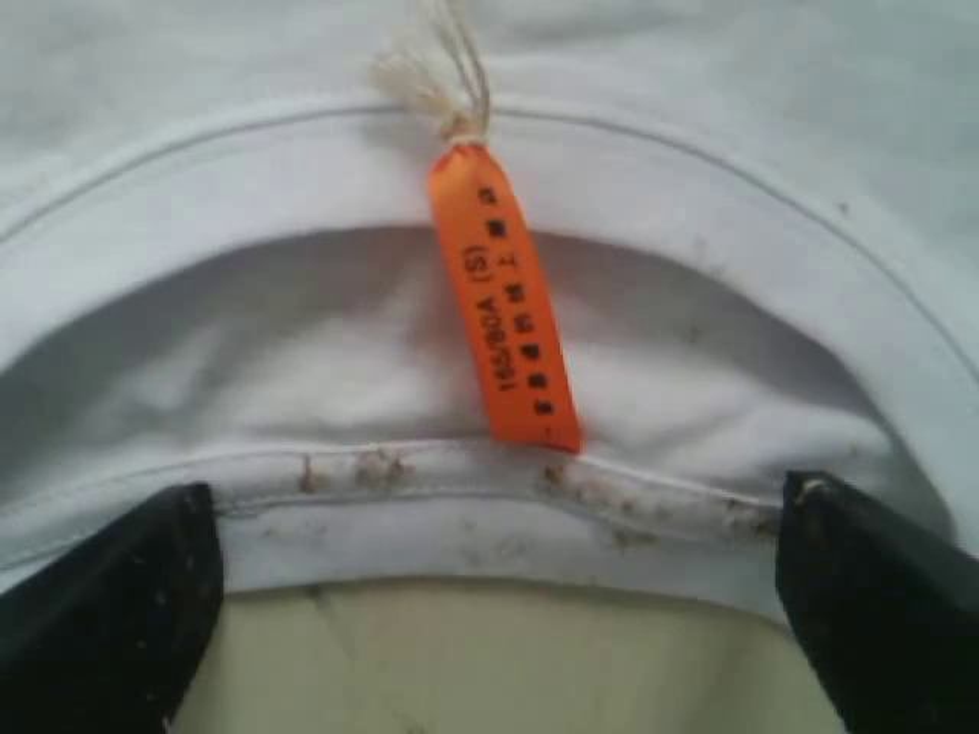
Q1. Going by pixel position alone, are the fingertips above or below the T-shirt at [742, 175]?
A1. below

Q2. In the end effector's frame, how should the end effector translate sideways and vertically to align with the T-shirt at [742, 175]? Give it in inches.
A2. 1.6 in right and 2.1 in up

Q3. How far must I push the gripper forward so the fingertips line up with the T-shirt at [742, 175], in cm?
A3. 2.5 cm

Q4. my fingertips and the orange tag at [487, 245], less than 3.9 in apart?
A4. yes

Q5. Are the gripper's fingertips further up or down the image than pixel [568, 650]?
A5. up

